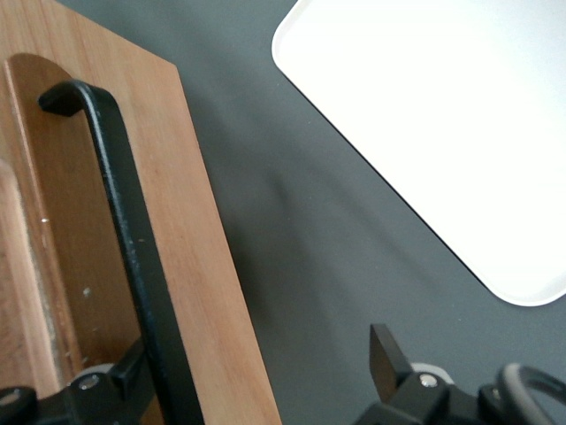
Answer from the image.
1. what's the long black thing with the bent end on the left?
It's a black bar-style handle.
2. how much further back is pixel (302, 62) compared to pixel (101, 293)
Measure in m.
0.230
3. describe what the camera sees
A wooden panel with a black handle fills the left side, against a plain grey surface. A white panel with rounded corners is at the upper right. Black gripper parts with screws show along the bottom edge.
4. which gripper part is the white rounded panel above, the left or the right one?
The white panel is above the right gripper part.
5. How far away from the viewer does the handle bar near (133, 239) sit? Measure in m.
0.123
